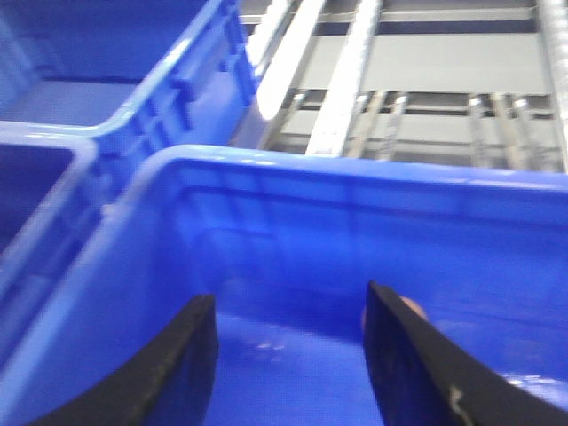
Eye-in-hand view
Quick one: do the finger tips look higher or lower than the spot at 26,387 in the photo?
higher
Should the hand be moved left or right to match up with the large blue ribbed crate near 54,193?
left
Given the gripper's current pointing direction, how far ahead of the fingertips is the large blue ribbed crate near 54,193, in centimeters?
around 18.0 centimeters
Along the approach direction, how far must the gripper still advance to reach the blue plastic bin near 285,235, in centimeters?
around 20.7 centimeters
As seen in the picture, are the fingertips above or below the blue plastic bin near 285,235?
below
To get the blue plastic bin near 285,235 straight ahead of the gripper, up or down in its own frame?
down
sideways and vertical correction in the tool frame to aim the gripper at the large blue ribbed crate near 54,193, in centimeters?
15.3 centimeters left, 2.5 centimeters down
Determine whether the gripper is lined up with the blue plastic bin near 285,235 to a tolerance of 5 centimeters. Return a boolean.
false
